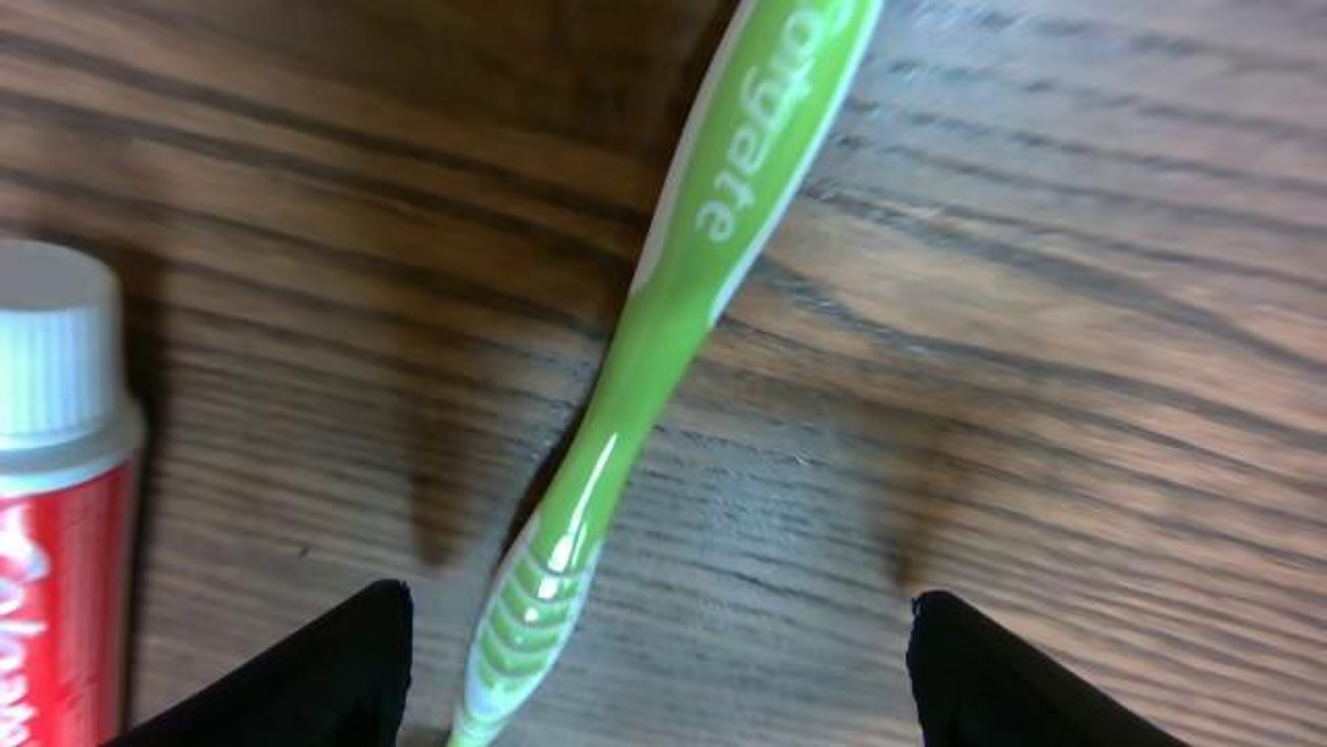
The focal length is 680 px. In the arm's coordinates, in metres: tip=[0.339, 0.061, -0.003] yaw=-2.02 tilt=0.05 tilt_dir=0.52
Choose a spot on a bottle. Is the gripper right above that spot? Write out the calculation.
Bottle: at (71, 416)
Where the gripper would land: (662, 577)
Offset right in the image ≈ -0.070 m
Offset up in the image ≈ 0.033 m
Image right, in the arm's axes = (cos(yaw), sin(yaw)) = (cos(-2.02), sin(-2.02)) = (-0.434, -0.901)
Image up, in the arm's axes = (-sin(yaw), cos(yaw)) = (0.901, -0.434)
Move = offset right · image right + offset up · image up = -0.070 · (-0.434, -0.901) + 0.033 · (0.901, -0.434) = (0.060, 0.049) m
Goal = tip + move = (0.339, 0.061) + (0.060, 0.049) = (0.399, 0.110) m
Length of the move = √(0.060² + 0.049²) = 0.077 m
Lined up (within 0.02 m)? 0.077 ≥ 0.02, so no
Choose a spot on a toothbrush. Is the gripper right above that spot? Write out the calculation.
Toothbrush: at (795, 40)
Where the gripper would land: (662, 577)
Offset right in the image ≈ 0.011 m
Offset up in the image ≈ 0.073 m
Image right, in the arm's axes = (cos(yaw), sin(yaw)) = (cos(-2.02), sin(-2.02)) = (-0.434, -0.901)
Image up, in the arm's axes = (-sin(yaw), cos(yaw)) = (0.901, -0.434)
Move = offset right · image right + offset up · image up = 0.011 · (-0.434, -0.901) + 0.073 · (0.901, -0.434) = (0.061, -0.042) m
Goal = tip + move = (0.339, 0.061) + (0.061, -0.042) = (0.400, 0.019) m
Length of the move = √(0.061² + (-0.042)²) = 0.074 m
Lined up (within 0.02 m)? 0.074 ≥ 0.02, so no
